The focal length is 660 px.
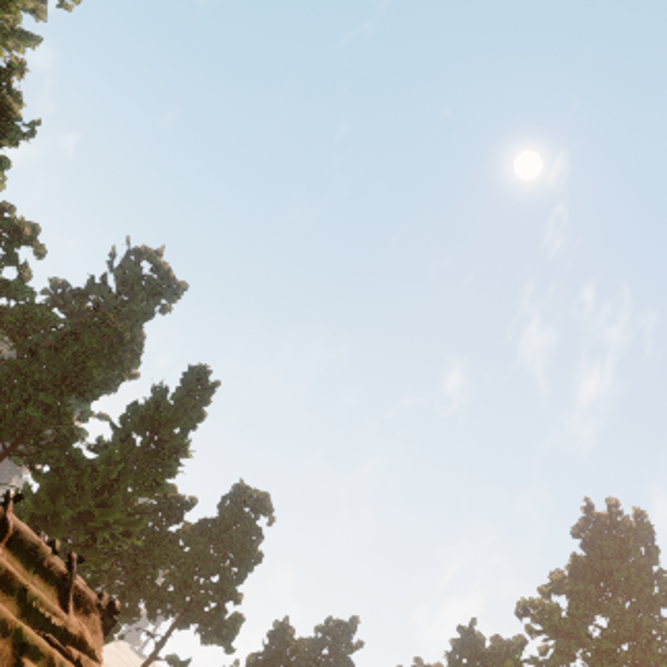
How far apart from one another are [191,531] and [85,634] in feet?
161

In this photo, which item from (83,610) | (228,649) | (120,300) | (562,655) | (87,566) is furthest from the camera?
(120,300)

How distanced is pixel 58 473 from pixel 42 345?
11.6 meters

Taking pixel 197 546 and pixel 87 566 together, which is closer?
pixel 87 566

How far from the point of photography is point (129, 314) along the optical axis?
6473cm

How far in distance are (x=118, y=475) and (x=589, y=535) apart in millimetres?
47362

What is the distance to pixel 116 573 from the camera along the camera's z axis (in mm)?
50999

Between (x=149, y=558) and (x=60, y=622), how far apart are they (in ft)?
141

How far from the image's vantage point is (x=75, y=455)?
47665 millimetres

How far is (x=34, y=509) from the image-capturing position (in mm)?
45895

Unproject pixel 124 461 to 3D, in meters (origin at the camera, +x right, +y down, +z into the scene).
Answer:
(-14.98, 9.85, 49.51)

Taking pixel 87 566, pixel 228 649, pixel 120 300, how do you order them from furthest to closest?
pixel 120 300, pixel 228 649, pixel 87 566

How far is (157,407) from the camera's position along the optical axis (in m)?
53.9

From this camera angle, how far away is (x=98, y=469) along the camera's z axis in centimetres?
4929

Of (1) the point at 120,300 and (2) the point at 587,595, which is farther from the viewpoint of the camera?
(1) the point at 120,300

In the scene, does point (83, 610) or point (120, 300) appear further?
point (120, 300)

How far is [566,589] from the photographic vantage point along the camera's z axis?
6042 cm

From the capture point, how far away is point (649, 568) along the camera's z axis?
62464mm

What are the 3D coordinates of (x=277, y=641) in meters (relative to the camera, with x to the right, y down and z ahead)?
(-5.11, 29.93, 61.15)

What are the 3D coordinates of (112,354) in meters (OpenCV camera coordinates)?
(-16.86, 2.16, 53.88)

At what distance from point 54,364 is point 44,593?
41.2m

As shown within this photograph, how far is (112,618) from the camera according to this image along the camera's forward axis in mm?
14526

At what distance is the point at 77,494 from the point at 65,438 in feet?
18.1
